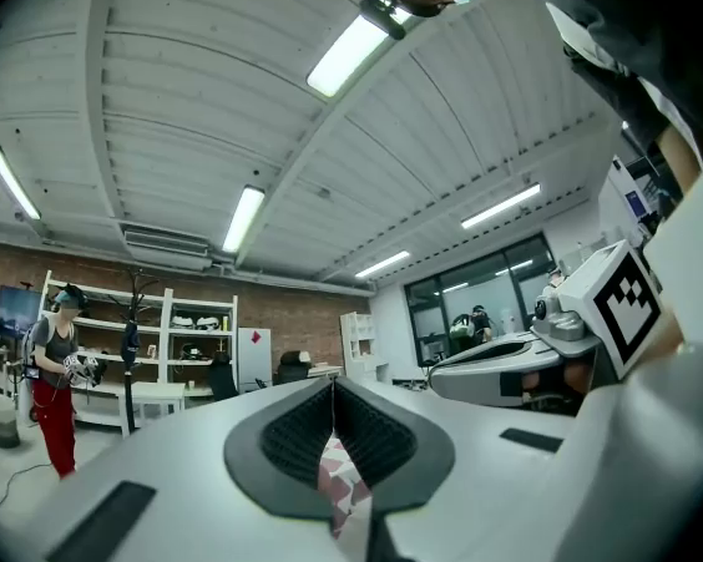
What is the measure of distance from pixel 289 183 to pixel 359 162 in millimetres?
783

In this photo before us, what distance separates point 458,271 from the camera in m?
4.415

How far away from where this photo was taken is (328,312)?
471.1 centimetres

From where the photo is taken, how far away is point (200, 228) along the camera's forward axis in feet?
7.430

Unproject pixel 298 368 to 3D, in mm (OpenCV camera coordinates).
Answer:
(-625, 1056, 2082)

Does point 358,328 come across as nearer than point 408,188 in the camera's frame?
No

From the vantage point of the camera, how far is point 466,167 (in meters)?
1.981

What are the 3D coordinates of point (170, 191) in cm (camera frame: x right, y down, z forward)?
(-212.5, -109.3, 153.5)

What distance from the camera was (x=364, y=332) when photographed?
15.843 feet

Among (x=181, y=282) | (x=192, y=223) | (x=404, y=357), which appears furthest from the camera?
(x=404, y=357)

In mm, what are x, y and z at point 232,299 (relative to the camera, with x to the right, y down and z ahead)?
(-2270, 358, 3183)

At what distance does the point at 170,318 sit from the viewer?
202.3cm

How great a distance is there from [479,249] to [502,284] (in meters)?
0.944

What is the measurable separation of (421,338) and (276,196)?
15.294 ft

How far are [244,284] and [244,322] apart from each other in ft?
2.497

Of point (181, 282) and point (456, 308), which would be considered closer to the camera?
point (181, 282)

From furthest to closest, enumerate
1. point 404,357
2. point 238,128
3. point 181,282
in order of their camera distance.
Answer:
point 404,357 > point 181,282 > point 238,128

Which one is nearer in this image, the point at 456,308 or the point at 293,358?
the point at 293,358

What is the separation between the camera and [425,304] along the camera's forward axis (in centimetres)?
486.1

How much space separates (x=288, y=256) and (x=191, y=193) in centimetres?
207.9

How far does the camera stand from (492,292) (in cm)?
378.6

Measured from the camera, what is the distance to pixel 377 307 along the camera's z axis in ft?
18.452

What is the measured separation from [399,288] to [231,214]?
14.459ft
